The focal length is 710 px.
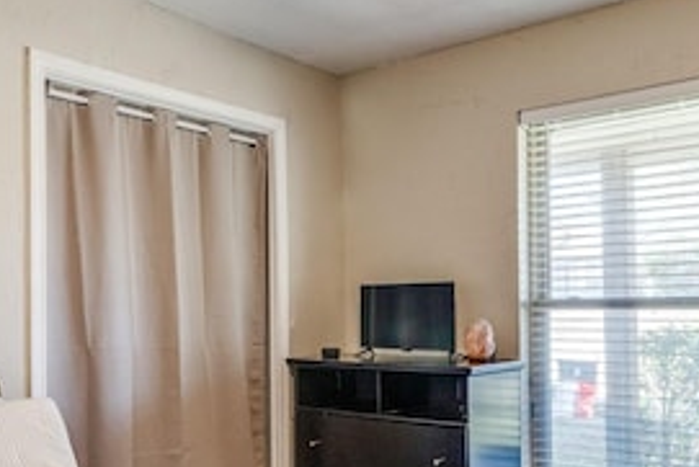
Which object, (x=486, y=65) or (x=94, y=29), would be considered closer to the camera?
(x=94, y=29)

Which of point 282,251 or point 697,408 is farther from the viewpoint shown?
point 282,251

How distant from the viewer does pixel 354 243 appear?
3988 mm

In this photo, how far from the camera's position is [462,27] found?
3.49 metres

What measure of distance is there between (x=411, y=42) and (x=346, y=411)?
1.82m

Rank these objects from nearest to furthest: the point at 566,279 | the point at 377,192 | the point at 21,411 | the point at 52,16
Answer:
the point at 21,411, the point at 52,16, the point at 566,279, the point at 377,192

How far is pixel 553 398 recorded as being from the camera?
3.27 meters

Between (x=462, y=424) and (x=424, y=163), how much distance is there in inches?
57.0

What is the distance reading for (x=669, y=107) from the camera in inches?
123

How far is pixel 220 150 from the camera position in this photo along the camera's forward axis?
342 centimetres

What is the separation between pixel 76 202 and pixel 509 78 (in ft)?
6.75

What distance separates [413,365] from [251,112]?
147 centimetres

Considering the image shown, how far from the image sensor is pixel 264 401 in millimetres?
3473

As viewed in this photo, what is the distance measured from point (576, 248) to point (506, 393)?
725 mm

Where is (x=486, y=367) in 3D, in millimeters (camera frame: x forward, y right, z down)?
(2974, 568, 575)

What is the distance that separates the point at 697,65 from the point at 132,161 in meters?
2.34

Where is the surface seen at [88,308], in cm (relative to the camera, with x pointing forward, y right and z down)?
(280, -105, 31)

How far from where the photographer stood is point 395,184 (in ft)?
12.7

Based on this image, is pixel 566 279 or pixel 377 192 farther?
pixel 377 192

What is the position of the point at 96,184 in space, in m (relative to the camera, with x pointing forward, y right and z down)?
(2.89, -1.03, -0.18)

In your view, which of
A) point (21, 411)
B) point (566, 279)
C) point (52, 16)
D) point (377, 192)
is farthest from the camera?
point (377, 192)

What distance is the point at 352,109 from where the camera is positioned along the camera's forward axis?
410 centimetres

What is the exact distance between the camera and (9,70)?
2613 mm
